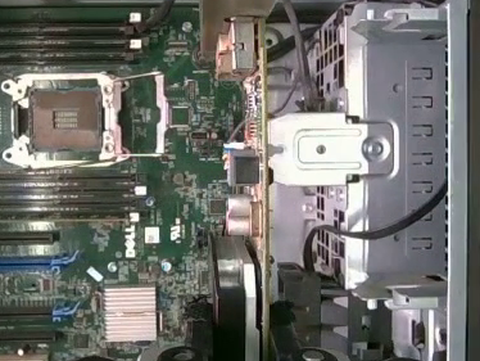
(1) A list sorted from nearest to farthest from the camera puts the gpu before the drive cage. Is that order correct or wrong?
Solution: Correct
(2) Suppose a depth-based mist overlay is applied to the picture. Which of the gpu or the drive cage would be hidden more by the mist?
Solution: The drive cage
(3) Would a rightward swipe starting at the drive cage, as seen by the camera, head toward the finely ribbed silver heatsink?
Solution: No
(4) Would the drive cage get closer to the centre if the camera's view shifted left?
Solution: No
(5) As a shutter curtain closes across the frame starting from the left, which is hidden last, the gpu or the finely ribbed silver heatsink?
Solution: The gpu
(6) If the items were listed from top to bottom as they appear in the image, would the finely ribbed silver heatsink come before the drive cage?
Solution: No
